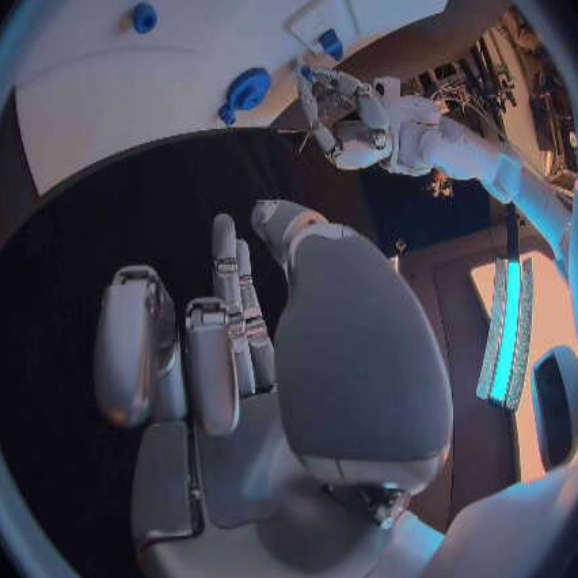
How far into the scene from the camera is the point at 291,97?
0.267 metres

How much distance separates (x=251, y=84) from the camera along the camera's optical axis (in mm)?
166

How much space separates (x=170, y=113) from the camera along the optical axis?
13.5cm

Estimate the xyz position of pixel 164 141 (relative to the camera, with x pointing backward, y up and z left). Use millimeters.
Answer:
(-168, 148, 157)

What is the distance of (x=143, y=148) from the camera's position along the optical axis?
147 millimetres

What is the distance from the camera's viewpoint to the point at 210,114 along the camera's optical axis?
0.619ft

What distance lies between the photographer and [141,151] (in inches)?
5.80

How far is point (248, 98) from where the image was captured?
0.183m

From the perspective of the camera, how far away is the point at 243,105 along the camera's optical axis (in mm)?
188

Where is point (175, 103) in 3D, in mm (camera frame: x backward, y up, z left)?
(-129, 154, 118)

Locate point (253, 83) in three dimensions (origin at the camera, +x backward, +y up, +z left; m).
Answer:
(-0.165, 0.201, 0.044)

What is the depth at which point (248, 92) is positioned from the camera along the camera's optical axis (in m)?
0.176

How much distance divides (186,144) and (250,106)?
0.097m
